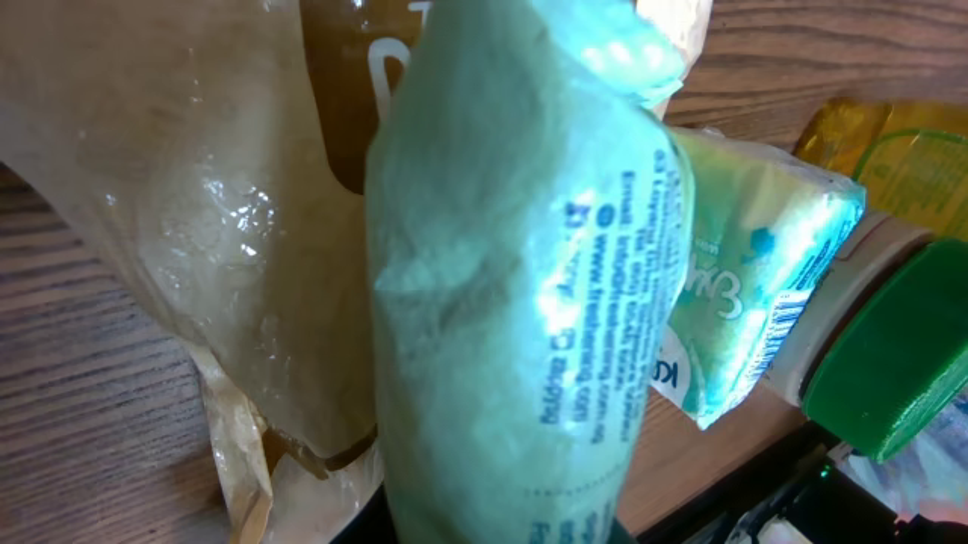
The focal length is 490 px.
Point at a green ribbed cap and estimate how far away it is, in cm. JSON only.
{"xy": [893, 372], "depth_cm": 12.2}
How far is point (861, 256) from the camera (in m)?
0.132
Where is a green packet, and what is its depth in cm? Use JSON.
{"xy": [778, 206], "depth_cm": 11.2}
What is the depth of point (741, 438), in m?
0.363
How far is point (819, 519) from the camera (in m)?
0.388
